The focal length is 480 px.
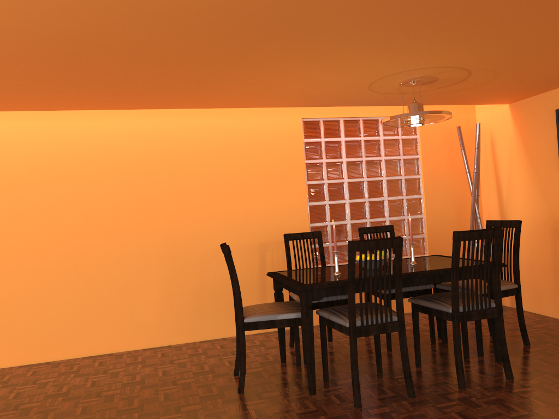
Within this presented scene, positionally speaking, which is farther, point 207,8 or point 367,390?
point 367,390

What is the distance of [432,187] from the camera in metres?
4.30

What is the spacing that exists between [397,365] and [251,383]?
2.85 ft

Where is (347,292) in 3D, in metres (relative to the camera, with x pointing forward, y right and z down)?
(2.57, 0.36, 0.44)

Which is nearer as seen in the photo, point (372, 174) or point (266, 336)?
point (266, 336)

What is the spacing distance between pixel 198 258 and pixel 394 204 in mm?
1746

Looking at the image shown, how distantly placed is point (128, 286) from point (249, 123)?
158cm

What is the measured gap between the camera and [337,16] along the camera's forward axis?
6.23 feet

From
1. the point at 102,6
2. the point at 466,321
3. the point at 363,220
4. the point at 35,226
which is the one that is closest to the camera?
the point at 102,6

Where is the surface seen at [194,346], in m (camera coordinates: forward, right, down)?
(3.62, -0.64, 1.02)

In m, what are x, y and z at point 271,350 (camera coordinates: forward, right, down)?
(3.37, -0.06, 0.98)

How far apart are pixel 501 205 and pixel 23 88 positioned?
3703 mm

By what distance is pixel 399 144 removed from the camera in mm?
4236

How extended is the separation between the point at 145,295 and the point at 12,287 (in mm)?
913

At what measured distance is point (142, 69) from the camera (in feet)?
7.84

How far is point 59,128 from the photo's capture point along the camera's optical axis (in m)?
3.52

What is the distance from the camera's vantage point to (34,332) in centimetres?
345

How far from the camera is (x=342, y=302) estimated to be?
10.2 feet

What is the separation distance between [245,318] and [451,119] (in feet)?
9.26

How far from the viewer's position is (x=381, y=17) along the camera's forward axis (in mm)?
1946

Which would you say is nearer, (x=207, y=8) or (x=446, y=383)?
(x=207, y=8)

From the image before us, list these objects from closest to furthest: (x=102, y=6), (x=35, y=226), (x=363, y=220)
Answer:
(x=102, y=6) → (x=35, y=226) → (x=363, y=220)

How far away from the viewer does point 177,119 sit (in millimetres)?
3740
